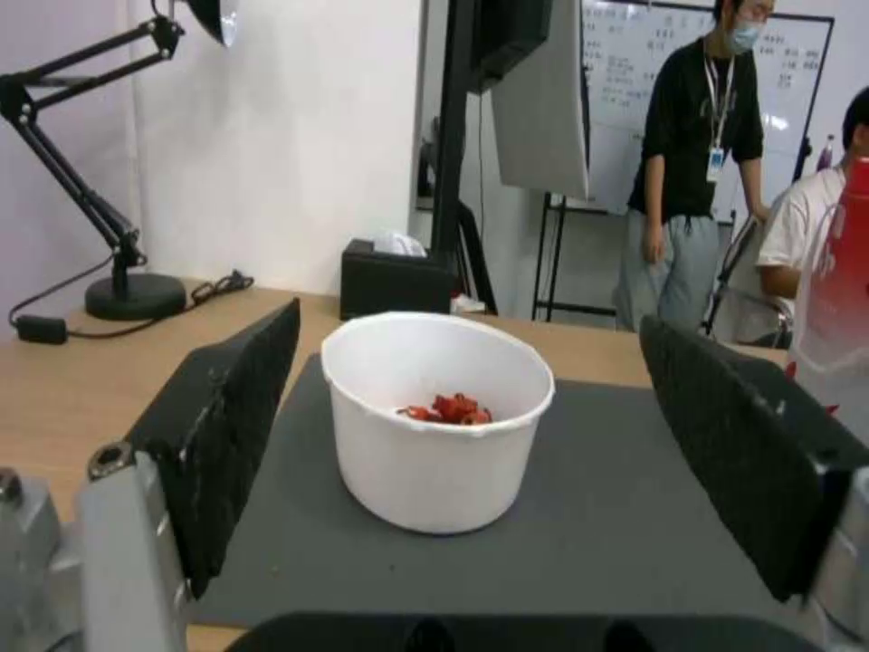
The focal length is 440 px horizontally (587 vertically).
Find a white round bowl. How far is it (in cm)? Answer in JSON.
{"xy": [439, 478], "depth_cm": 35.5}
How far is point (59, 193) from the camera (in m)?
0.831
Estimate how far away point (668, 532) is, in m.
0.415
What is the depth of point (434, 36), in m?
2.730
